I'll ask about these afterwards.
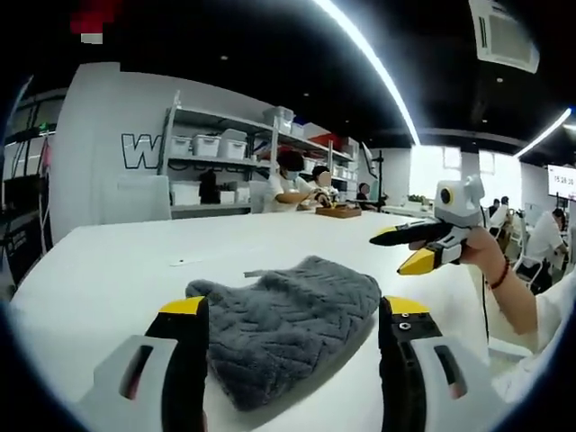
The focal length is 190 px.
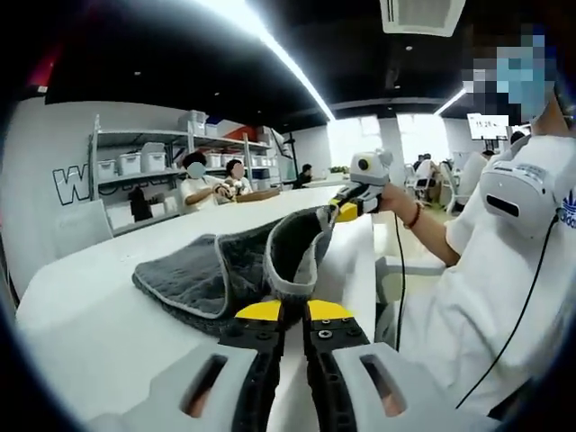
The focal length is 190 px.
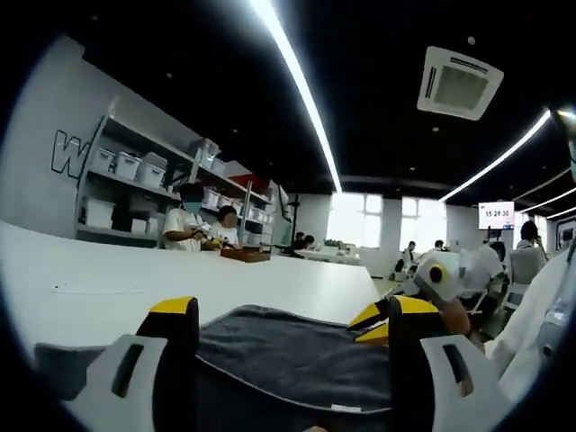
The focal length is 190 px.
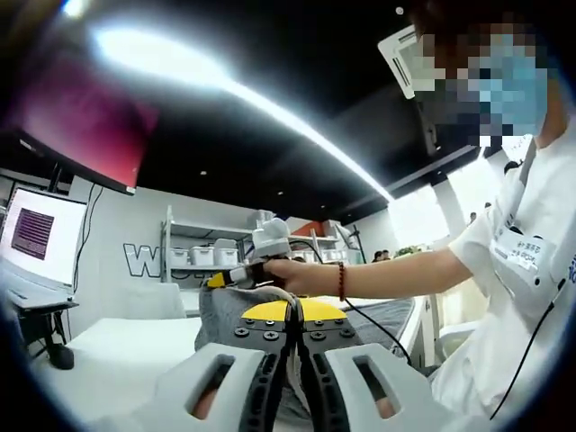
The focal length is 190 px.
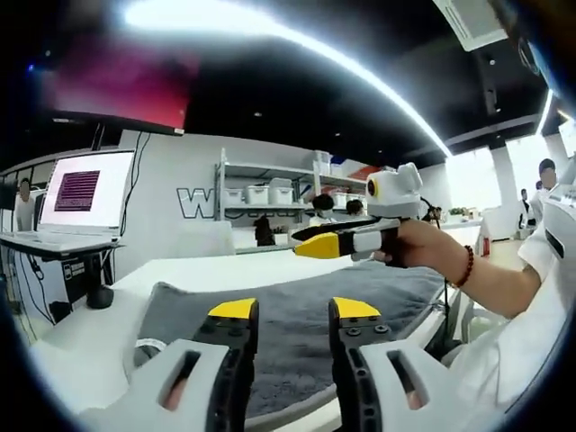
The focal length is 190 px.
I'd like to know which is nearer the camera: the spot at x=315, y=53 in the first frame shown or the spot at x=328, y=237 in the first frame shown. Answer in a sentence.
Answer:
Comparing the spot at x=315, y=53 in the first frame shown with the spot at x=328, y=237 in the first frame shown, the nearer to the camera is the spot at x=328, y=237 in the first frame shown.
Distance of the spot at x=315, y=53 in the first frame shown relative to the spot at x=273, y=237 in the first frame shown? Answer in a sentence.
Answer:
The distance of the spot at x=273, y=237 in the first frame shown from the spot at x=315, y=53 in the first frame shown is about 2.49m.
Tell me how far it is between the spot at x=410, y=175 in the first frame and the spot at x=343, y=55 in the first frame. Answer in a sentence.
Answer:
The Euclidean distance from the spot at x=410, y=175 in the first frame to the spot at x=343, y=55 in the first frame measures 3.98m.
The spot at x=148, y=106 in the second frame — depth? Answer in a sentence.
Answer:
Seen from the camera, the spot at x=148, y=106 in the second frame lies at a depth of 2.03m.
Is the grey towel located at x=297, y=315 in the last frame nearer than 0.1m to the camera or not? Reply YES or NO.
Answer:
NO
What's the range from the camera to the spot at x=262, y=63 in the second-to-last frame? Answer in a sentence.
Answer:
The depth of the spot at x=262, y=63 in the second-to-last frame is 1.34m.
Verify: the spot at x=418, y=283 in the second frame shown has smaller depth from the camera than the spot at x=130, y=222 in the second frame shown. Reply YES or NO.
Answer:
YES
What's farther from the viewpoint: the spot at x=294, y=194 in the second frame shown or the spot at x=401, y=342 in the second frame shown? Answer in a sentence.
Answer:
Looking at the spot at x=294, y=194 in the second frame shown and the spot at x=401, y=342 in the second frame shown, the one further back is the spot at x=294, y=194 in the second frame shown.
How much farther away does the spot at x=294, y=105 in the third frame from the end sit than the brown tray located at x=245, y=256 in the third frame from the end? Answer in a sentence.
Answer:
Behind the brown tray located at x=245, y=256 in the third frame from the end, at a greater camera distance, sits the spot at x=294, y=105 in the third frame from the end, by 1.24m.
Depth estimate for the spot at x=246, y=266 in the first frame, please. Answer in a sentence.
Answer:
The picture puts the spot at x=246, y=266 in the first frame at a depth of 0.42m.
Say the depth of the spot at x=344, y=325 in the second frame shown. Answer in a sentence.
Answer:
The picture puts the spot at x=344, y=325 in the second frame shown at a depth of 0.08m.
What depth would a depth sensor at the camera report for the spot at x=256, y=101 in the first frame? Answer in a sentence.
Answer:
Measured from the camera, the spot at x=256, y=101 in the first frame is 2.89m away.
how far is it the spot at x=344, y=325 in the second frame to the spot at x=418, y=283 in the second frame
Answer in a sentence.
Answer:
The distance from the spot at x=344, y=325 in the second frame to the spot at x=418, y=283 in the second frame is 0.36m.
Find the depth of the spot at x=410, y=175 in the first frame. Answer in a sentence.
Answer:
The camera depth at the spot at x=410, y=175 in the first frame is 4.55m.
